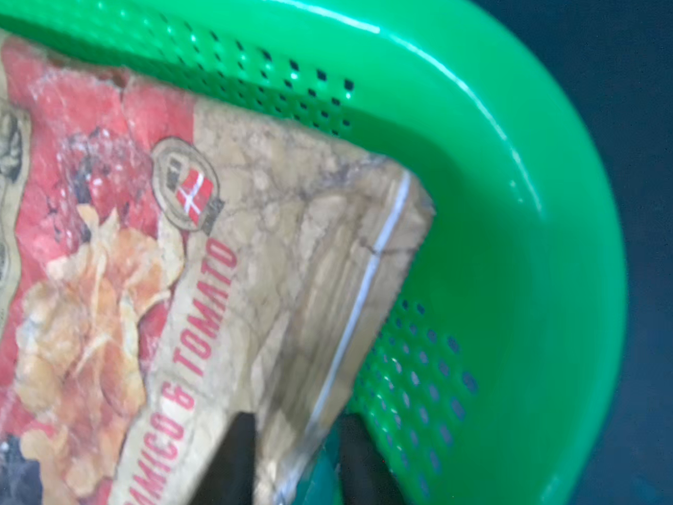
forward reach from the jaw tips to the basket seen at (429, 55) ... 0.7 in.
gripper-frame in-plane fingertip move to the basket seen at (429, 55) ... 1.1 in right; 3.4 in up.
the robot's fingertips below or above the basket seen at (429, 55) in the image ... Below.
